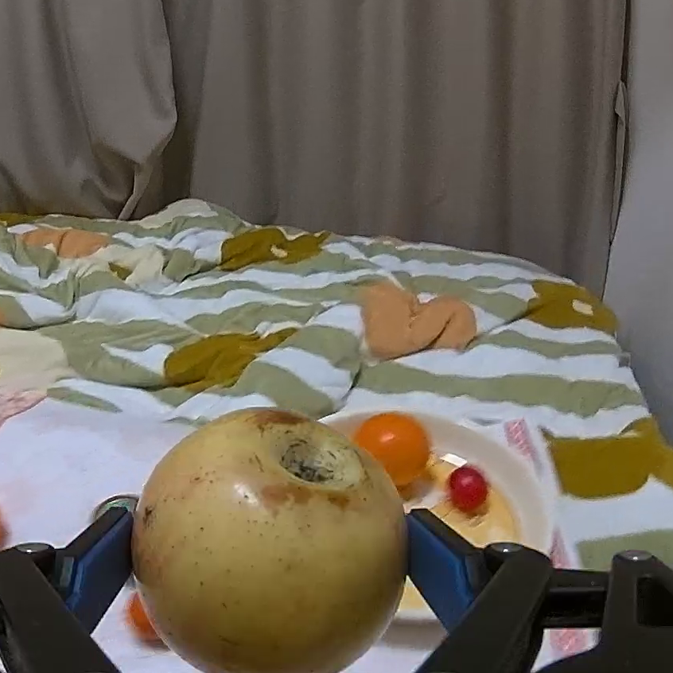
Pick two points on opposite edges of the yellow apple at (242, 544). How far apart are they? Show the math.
Physical span ≈ 5.8 cm
Opposite edges: (132, 544), (406, 544)
Span in pixels = 406 - 132 = 274 px
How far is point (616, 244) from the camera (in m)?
1.217
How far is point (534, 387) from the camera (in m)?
0.842
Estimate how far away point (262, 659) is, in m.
0.107
